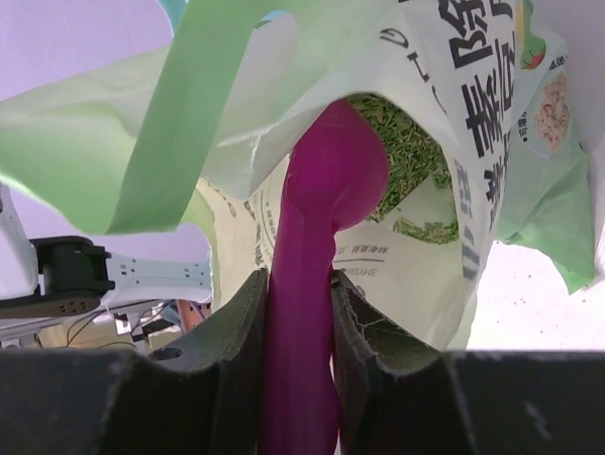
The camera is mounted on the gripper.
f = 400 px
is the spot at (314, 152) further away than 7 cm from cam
yes
